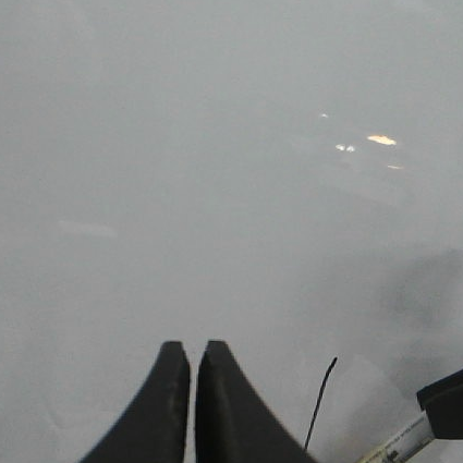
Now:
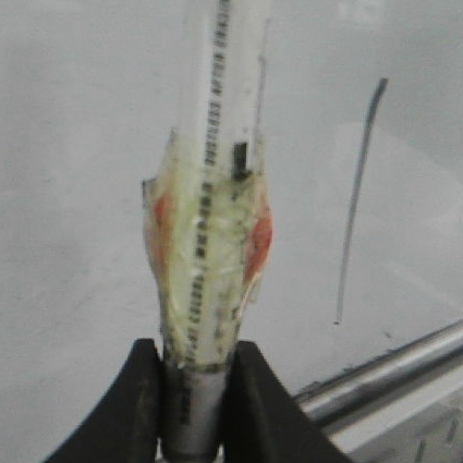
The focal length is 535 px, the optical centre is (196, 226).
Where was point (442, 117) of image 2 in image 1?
[366, 381]
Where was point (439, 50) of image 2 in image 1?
[363, 338]
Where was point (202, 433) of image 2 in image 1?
moved
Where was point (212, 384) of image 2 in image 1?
out of view
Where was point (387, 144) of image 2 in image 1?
[326, 398]
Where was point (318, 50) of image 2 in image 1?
[283, 340]
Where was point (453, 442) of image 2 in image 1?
out of view
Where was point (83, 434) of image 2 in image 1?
on the gripper
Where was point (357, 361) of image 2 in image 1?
out of view
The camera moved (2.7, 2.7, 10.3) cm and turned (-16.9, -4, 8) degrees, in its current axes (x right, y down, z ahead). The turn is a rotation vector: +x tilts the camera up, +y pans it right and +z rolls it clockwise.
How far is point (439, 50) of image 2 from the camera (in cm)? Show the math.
In image 1: (363, 338)
Lens distortion: small
Without the rotation = (363, 338) rotated by (16.9, 4, -8) degrees = (406, 152)
Disparity in y = 152 - 50 = 102 px
Pixels from centre = 152 - 226 = -74 px
Depth = (focal length × move down - pixels from centre × move ahead) / disparity = (535 × 2.7 - (-74) × 10.3) / 102 = (1444.5 - (-762.2)) / 102 = 2206.7 / 102 = 21.6 cm
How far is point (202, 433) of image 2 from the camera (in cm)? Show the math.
In image 1: it moved, so can't triangulate
Depth ≈ 10.9 cm
